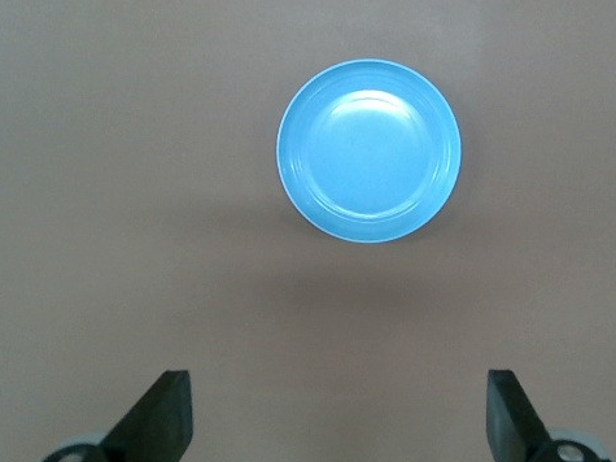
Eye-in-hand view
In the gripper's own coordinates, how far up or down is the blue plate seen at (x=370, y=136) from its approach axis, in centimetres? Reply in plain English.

The up/down move of the end effector in its own frame that lines it up with the blue plate seen at (x=370, y=136) is 9 centimetres up.

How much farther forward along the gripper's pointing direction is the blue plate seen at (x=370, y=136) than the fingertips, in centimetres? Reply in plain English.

Along the gripper's pointing direction, the blue plate seen at (x=370, y=136) lies ahead of the fingertips by 40 centimetres.

